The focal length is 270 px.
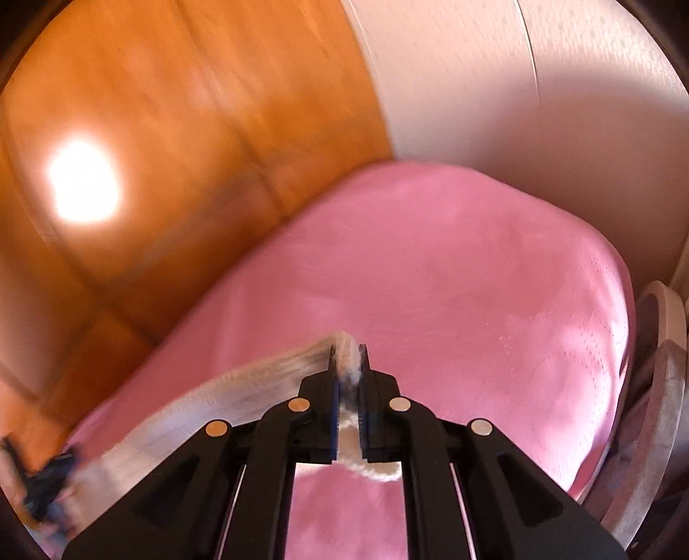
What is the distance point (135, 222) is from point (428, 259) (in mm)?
477

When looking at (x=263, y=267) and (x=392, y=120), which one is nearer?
(x=263, y=267)

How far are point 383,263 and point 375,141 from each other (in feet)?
1.48

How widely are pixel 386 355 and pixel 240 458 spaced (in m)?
0.22

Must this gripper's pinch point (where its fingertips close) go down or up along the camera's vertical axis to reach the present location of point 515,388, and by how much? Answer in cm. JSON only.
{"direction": "down", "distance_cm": 5.6}

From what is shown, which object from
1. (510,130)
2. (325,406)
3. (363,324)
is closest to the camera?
(325,406)

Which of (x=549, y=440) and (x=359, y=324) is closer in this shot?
(x=549, y=440)

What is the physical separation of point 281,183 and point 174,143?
0.24 meters

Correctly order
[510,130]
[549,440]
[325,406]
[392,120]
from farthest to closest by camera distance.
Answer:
[392,120]
[510,130]
[549,440]
[325,406]

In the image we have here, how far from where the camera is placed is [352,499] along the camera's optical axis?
18.2cm

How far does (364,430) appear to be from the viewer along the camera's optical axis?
0.07 metres

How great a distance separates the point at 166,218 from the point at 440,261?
451 mm

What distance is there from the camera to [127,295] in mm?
375

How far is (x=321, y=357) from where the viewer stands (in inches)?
5.11

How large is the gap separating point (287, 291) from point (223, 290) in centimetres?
14.8

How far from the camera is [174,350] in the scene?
0.38 m

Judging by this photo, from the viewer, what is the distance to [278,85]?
0.40 metres

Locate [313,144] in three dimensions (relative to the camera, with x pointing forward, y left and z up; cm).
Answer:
(51.4, 6.9, 31.8)

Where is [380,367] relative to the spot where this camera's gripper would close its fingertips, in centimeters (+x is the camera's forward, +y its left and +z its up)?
(13.2, -3.5, -4.1)

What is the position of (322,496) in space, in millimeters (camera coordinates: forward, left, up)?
(189, 20, -188)

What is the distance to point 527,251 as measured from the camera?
11.39 inches

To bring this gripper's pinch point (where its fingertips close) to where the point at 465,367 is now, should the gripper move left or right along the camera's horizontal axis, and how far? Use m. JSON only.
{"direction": "right", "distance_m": 0.116}

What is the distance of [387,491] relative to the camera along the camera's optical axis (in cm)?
18.0

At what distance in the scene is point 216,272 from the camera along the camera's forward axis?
0.49 m

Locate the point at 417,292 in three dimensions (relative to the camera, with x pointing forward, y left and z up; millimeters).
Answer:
(305, -85, -2)

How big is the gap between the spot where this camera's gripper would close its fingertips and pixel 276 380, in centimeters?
3.9

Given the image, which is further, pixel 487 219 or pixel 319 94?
pixel 319 94
